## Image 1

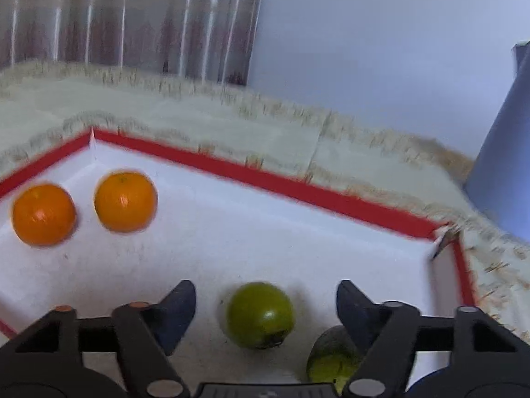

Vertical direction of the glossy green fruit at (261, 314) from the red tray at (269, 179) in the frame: down
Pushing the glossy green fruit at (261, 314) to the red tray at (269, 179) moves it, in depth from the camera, farther
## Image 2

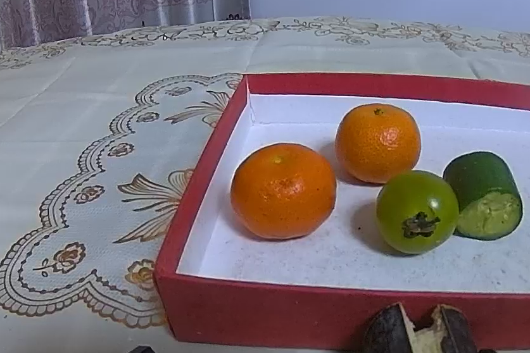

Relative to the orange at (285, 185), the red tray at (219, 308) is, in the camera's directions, 0.7 inches to the left, 1.7 inches down and 1.6 inches back.
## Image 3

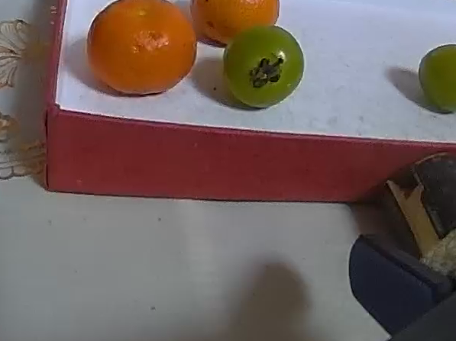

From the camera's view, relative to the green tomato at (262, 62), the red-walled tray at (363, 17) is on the right.
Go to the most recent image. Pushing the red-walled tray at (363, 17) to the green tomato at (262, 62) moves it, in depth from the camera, closer
